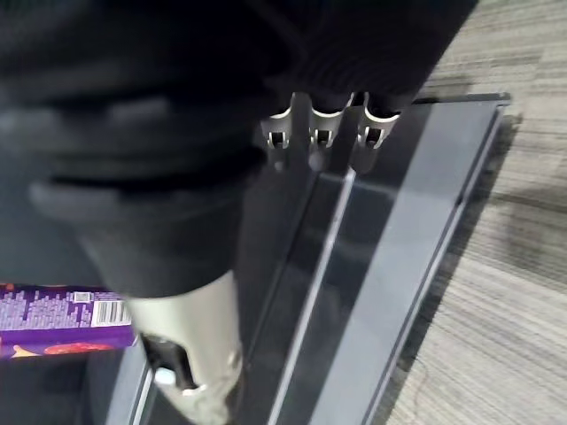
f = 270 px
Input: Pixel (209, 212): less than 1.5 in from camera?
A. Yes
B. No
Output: B
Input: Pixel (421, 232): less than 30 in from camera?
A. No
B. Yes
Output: B
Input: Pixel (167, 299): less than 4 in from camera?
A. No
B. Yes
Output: B
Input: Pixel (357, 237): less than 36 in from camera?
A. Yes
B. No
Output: A
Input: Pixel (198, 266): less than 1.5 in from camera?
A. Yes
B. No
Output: B
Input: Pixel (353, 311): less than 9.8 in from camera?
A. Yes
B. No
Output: B
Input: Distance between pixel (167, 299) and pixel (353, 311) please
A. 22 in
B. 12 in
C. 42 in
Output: A
